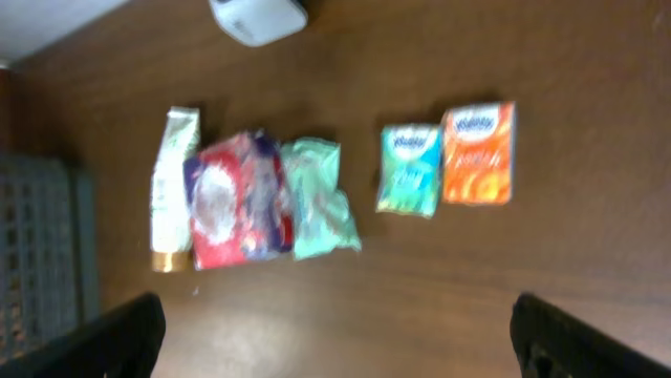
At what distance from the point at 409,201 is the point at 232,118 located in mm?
269

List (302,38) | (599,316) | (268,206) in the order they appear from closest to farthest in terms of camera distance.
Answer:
1. (599,316)
2. (268,206)
3. (302,38)

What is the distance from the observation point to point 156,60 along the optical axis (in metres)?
0.523

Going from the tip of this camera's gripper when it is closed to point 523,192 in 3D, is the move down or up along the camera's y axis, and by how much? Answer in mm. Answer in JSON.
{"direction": "up", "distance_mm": 31}

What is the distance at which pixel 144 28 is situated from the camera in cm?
53.8

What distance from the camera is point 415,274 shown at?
1.079 ft

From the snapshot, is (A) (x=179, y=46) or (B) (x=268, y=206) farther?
(A) (x=179, y=46)

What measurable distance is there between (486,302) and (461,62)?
215 millimetres

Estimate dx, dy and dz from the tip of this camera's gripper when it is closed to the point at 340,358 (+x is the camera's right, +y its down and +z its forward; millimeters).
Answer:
(9, 153, 279)

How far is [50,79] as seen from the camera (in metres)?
0.700

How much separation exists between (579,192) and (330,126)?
0.768ft

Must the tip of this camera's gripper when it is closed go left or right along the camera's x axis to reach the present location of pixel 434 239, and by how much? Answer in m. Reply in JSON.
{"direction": "right", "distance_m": 0.096}

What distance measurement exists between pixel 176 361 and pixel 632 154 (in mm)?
609

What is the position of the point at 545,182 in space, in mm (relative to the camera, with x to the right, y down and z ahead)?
(173, -5, 274)

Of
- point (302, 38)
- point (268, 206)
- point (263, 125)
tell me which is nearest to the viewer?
point (268, 206)

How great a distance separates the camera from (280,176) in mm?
379

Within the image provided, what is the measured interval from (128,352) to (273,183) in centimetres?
29.2

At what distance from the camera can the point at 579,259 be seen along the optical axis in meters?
0.264

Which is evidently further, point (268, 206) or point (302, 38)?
point (302, 38)

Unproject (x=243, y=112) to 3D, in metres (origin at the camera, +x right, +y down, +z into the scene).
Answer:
(-0.113, -0.096, 0.436)

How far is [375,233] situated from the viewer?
34.9 cm

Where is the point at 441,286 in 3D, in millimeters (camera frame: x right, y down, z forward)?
(102, 92, 317)

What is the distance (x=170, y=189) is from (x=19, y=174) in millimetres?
287

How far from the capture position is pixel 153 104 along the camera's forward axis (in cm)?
53.0

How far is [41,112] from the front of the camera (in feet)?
2.386

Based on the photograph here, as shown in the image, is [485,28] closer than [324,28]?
Yes

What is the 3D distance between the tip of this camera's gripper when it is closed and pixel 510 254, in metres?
0.246
